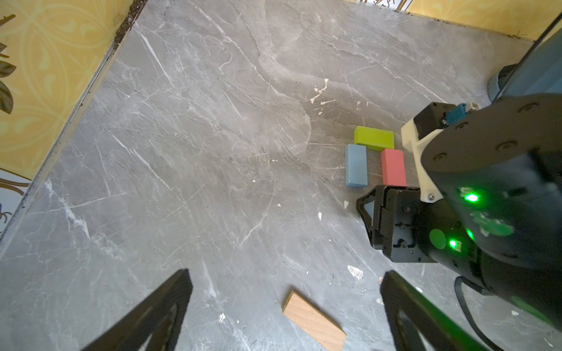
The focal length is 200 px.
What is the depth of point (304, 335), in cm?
23.6
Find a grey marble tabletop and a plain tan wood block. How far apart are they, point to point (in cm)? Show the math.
Grey marble tabletop: at (182, 151), depth ≈ 29.5 cm
Plain tan wood block: at (314, 323), depth ≈ 22.8 cm
Difference in the image plane ≈ 26.9 cm
Depth difference = 29.5 − 22.8 = 6.7 cm
Distance = √(difference in the image plane² + depth difference²) = √(26.9² + 6.7²) = 27.7 cm
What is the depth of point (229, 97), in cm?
33.3
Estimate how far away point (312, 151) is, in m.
0.31
